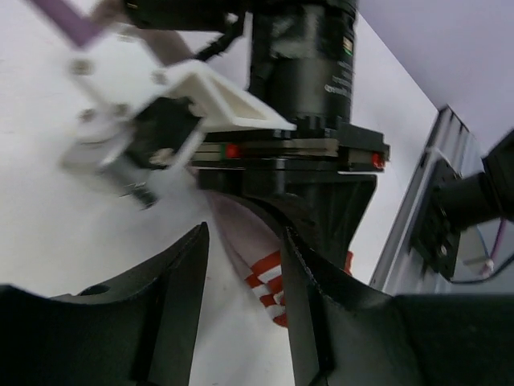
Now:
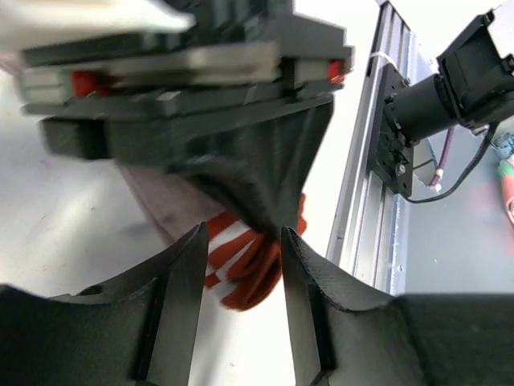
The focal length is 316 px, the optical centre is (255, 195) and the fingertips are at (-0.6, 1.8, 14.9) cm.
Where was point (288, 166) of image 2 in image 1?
[339, 222]
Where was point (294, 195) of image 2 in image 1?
[342, 248]
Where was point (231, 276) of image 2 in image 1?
[283, 300]
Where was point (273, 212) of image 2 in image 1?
[325, 254]
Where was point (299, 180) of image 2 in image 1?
[347, 238]
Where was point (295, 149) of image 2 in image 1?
[344, 210]
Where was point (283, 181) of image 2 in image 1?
[334, 232]
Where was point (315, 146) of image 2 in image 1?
[359, 213]
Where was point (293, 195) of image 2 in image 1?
[341, 249]
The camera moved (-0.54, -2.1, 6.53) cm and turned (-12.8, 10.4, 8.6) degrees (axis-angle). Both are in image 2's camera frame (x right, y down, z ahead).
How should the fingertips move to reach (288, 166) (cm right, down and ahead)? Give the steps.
Match in image 1: (339, 222)
Lens distortion: small
Corrected for the turn = (339, 222) rotated by (12.8, -10.4, -8.6) degrees = (278, 143)
Disparity in y = 143 - 166 = -23 px
Pixels from centre = 143 - 195 = -52 px
Depth = (focal length · move down - pixels from centre · move ahead) / disparity = (316 · (-2.1) - (-52) · 6.53) / (-23) = (-663.6 - (-339.56)) / (-23) = -324.04 / (-23) = 14.1 cm
Right of the camera = (x - centre x) · depth / focal length = (288 - 255) · 14.1 / 316 = 1.5 cm
Down from the camera = (y - centre y) · depth / focal length = (166 - 195) · 14.1 / 316 = -1.3 cm
From the fingertips = (right, down, depth) - fingertips = (1.5, -1.3, 14.1) - (-0.6, 1.8, 14.9) = (2.1, -3.1, -0.8) cm
Between the fingers? no
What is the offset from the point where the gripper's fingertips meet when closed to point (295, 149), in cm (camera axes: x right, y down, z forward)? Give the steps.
Match in image 1: (344, 210)
Lens distortion: small
Corrected for the turn = (344, 210) rotated by (12.8, -10.4, -8.6) degrees = (281, 130)
Disparity in y = 130 - 149 = -19 px
Pixels from centre = 130 - 195 = -65 px
Depth = (focal length · move down - pixels from centre · move ahead) / disparity = (316 · (-2.1) - (-65) · 6.53) / (-19) = (-663.6 - (-424.45)) / (-19) = -239.15 / (-19) = 12.6 cm
Right of the camera = (x - centre x) · depth / focal length = (295 - 255) · 12.6 / 316 = 1.6 cm
Down from the camera = (y - centre y) · depth / focal length = (149 - 195) · 12.6 / 316 = -1.8 cm
From the fingertips = (right, down, depth) - fingertips = (1.6, -1.8, 12.6) - (-0.6, 1.8, 14.9) = (2.2, -3.6, -2.3) cm
Between the fingers? no
